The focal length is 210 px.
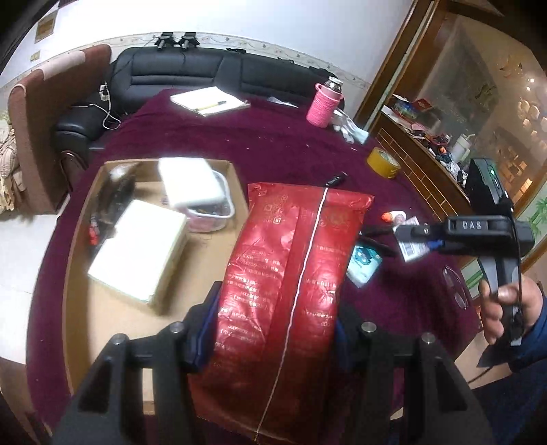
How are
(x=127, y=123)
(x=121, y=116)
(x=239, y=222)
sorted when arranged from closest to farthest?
(x=239, y=222) < (x=127, y=123) < (x=121, y=116)

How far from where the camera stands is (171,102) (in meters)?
0.469

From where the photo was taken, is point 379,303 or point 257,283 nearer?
point 257,283

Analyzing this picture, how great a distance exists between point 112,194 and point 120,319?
0.461 ft

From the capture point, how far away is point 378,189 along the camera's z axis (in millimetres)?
504

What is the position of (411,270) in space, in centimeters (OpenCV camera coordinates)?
(27.4, 7.9, 34.6)

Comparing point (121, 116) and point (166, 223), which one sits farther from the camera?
point (121, 116)

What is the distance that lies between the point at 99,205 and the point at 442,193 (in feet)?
4.396

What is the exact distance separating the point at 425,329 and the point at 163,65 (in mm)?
1739

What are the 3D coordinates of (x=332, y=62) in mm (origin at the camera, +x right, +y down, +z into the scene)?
(507, -1452, 1336)

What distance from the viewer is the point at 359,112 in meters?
1.544

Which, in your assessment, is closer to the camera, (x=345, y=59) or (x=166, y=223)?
(x=166, y=223)

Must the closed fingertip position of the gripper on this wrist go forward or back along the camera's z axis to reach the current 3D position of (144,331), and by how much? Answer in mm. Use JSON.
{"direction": "forward", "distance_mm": 30}

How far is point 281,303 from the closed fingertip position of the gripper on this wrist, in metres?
0.037

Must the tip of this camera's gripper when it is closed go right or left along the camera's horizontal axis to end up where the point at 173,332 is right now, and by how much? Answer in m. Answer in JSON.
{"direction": "left", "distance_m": 0.041}

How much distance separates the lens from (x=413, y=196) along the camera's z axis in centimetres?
57.1

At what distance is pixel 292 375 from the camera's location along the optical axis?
0.081 metres

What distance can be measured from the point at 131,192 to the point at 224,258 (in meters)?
0.158

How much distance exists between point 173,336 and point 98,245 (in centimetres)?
16.7

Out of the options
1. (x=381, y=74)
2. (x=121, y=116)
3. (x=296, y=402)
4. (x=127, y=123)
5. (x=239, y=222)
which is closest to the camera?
(x=296, y=402)

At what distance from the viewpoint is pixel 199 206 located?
0.764ft

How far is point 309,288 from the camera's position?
94mm

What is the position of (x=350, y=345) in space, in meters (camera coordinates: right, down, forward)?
(0.031, 0.046, 0.071)

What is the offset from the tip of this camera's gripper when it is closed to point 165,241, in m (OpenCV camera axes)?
(-0.102, -0.025, 0.051)

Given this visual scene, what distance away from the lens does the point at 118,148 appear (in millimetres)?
294

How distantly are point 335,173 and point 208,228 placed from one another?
0.345 m

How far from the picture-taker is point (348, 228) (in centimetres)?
10.3
